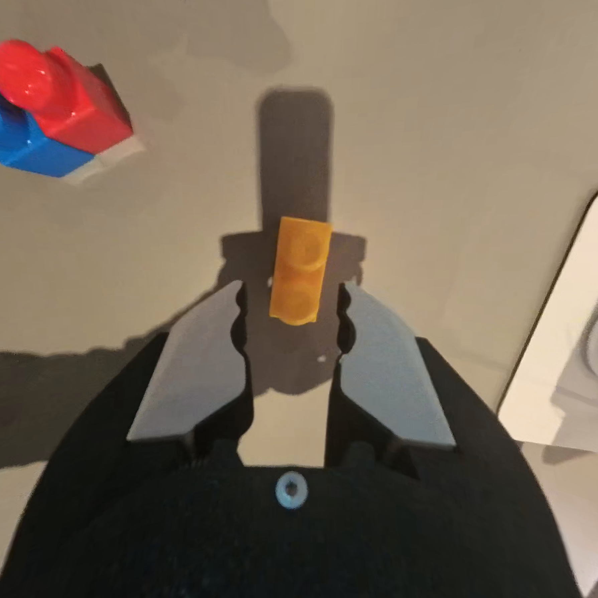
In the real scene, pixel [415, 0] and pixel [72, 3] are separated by 21 cm, point to point.
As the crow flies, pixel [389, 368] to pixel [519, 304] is 21 cm.
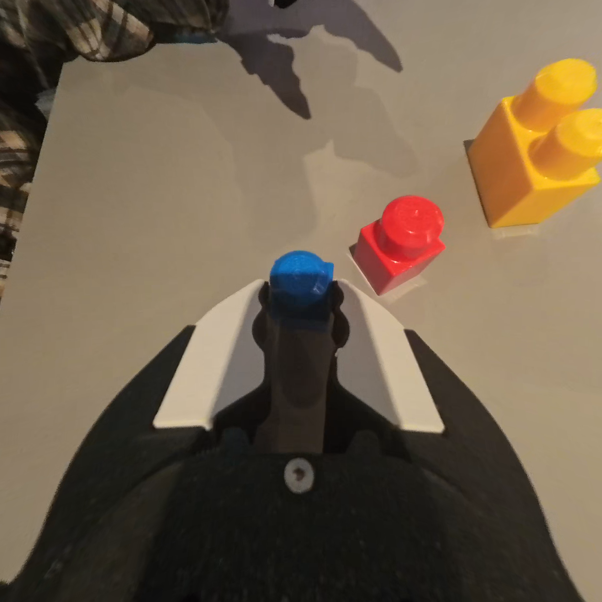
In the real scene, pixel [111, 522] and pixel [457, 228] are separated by 20 cm, point to point.
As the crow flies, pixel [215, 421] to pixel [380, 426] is 4 cm.
